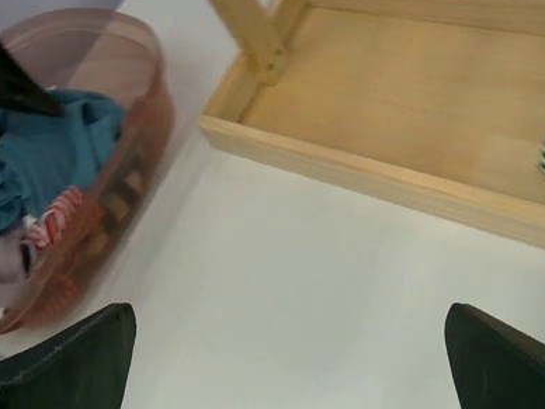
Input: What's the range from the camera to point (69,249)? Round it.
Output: 23 in.
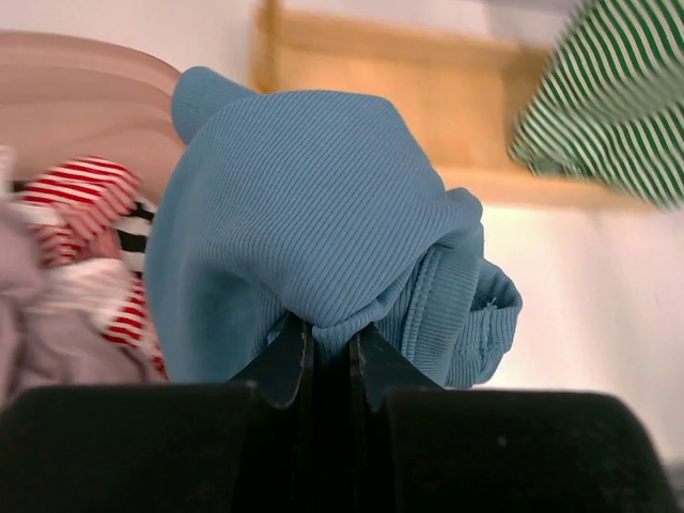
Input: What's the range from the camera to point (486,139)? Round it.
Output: 23 in.
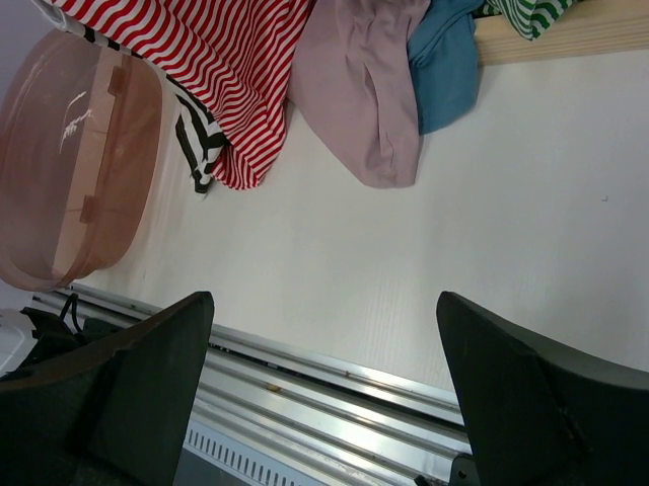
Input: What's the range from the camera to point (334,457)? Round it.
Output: 16 in.
